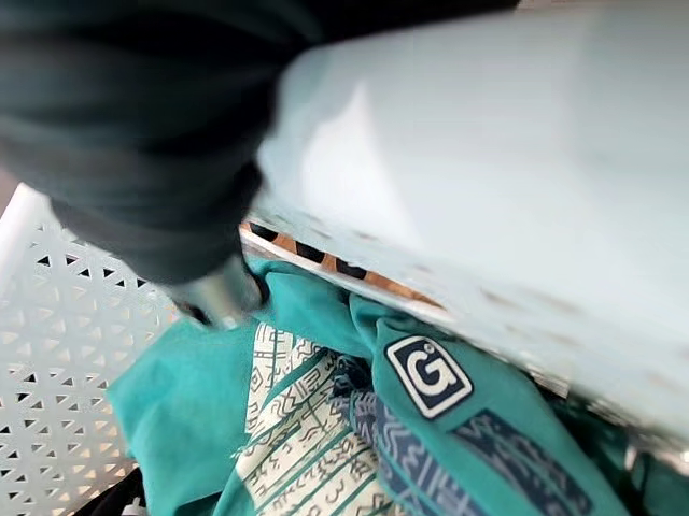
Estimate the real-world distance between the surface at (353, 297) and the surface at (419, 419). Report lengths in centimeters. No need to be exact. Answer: 4
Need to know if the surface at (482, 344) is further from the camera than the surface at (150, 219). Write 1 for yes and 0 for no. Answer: 1
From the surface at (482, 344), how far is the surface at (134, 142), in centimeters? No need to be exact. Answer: 9
